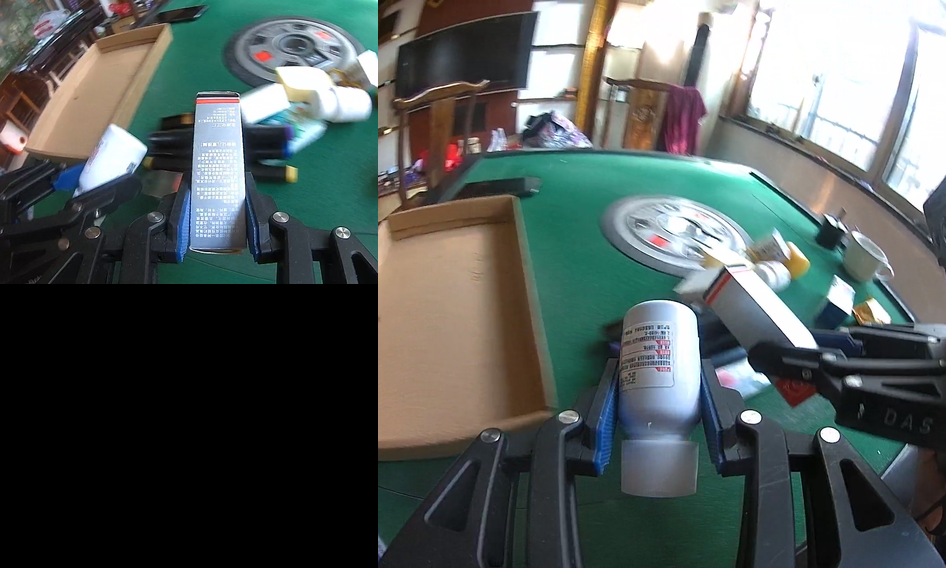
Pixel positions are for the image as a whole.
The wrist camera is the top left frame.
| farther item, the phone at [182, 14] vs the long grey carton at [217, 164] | phone |
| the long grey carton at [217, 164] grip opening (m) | 0.03 |
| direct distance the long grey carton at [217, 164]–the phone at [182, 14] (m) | 0.47 |
